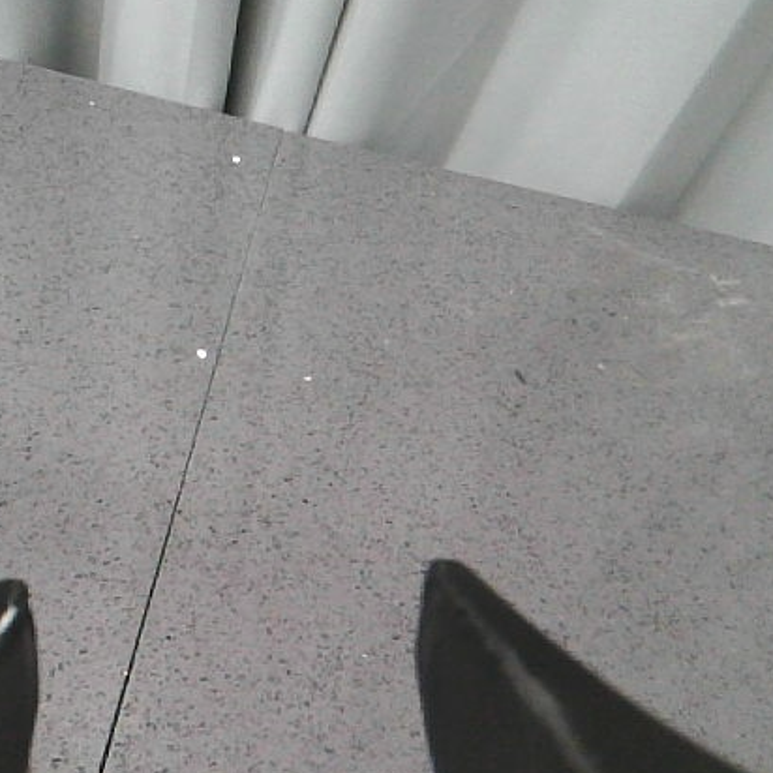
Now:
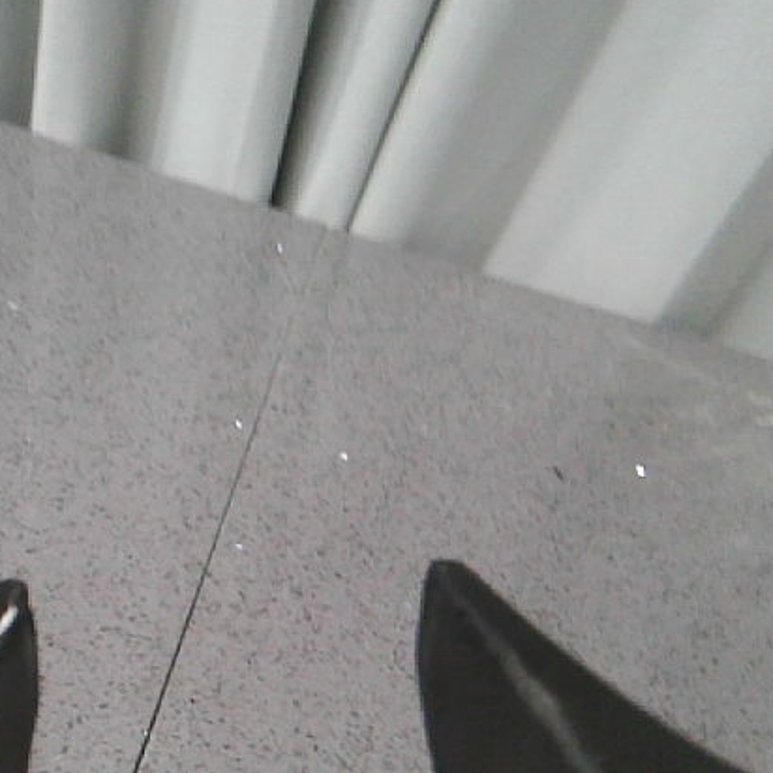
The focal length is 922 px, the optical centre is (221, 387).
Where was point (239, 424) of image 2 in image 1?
[202, 354]
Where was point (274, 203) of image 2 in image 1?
[228, 112]
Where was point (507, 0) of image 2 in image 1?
out of view
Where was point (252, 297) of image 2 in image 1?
[209, 216]
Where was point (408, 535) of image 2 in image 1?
[372, 454]
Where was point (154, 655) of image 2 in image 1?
[130, 597]
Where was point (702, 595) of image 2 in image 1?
[660, 488]
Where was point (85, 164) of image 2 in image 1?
[28, 82]
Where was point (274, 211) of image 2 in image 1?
[228, 118]
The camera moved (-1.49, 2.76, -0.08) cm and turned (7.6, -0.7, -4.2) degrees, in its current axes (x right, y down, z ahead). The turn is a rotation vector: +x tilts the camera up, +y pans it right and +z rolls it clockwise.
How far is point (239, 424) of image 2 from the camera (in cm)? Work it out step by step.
In image 1: (202, 354)
Lens distortion: small
Without the rotation = (202, 354) rotated by (-7.6, 0.7, 4.2) degrees = (211, 476)
Disparity in y = 476 - 424 = 52 px
Pixels from centre = 476 - 387 = 89 px
Depth = (focal length * move down - pixels from centre * move ahead) / disparity = (922 * 2.76 - 89 * (-0.08)) / 52 = (2544.72 - (-7.12)) / 52 = 2551.84 / 52 = 49.1 cm
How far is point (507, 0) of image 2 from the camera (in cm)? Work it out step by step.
In image 1: out of view, so can't triangulate
Depth ~ 55.7 cm
